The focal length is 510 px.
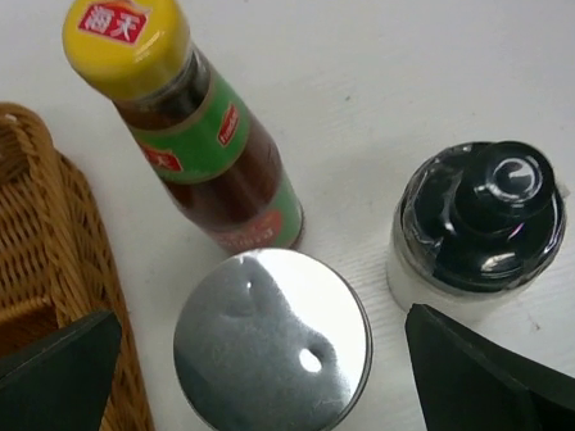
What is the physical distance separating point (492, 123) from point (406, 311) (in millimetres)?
127

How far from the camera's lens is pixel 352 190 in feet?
1.018

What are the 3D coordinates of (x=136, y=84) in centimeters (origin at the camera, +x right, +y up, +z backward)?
(-4.0, 3.5, -13.6)

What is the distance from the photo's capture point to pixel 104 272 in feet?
0.970

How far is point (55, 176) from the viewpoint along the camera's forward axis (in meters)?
0.274

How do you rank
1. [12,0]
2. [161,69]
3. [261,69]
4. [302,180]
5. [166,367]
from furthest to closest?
[12,0], [261,69], [302,180], [166,367], [161,69]

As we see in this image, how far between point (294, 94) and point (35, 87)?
0.632 feet

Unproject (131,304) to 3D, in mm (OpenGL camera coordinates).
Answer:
(-97, -55, -308)

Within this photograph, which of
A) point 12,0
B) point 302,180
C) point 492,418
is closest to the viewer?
point 492,418

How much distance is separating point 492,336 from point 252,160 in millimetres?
170

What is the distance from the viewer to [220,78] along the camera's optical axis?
169mm

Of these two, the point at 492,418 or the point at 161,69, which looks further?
the point at 161,69

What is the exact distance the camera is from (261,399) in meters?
0.140

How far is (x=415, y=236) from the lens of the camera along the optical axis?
18.5 centimetres

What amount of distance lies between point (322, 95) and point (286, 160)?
5.0 cm

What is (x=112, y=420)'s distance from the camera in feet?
0.774

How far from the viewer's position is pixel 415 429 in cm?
26.3

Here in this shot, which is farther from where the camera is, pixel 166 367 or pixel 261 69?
pixel 261 69

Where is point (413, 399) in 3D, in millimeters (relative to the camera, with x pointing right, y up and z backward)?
(69, -100, -268)

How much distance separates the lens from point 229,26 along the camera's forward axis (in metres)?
0.361

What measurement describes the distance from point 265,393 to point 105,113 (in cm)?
27.4

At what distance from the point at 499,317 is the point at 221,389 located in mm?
190
